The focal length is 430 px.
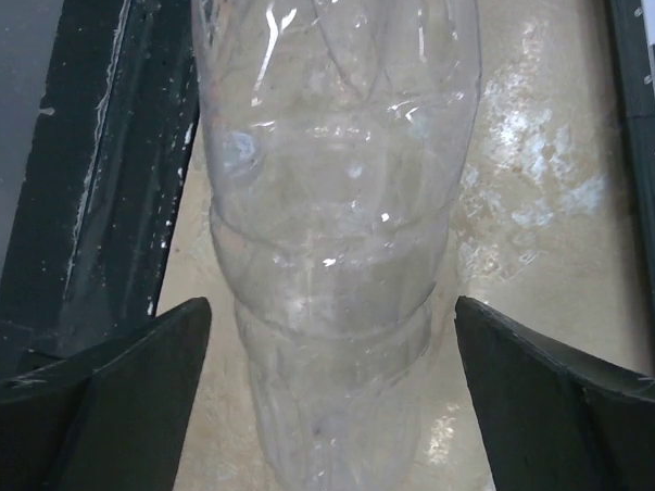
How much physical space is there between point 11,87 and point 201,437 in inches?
10.66

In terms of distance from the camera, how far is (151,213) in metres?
0.279

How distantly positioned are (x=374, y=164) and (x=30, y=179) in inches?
9.14

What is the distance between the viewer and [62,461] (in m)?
0.071

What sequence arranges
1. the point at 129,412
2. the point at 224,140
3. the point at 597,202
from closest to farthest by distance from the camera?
the point at 129,412 < the point at 597,202 < the point at 224,140

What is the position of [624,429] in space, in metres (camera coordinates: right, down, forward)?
(0.044, 0.027, 0.061)

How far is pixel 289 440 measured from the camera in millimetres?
251

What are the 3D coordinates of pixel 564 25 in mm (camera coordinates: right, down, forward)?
(135, -125, 241)

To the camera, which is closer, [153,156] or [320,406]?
[320,406]

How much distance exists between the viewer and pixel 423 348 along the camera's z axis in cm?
24.4

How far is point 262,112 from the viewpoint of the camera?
0.860ft

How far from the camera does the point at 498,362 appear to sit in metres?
0.109

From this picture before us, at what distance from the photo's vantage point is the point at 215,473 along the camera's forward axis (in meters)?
0.264

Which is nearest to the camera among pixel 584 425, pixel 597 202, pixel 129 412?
pixel 584 425

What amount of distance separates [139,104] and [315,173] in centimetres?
13.2

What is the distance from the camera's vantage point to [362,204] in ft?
0.800

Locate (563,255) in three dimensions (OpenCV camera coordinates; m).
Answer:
(0.131, 0.006, 0.233)

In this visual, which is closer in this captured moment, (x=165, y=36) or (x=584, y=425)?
(x=584, y=425)

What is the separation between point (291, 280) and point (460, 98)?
0.144 m

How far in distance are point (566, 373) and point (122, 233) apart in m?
0.271

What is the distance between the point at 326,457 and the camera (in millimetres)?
247

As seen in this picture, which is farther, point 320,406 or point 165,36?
point 165,36

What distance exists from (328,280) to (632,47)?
19.8cm
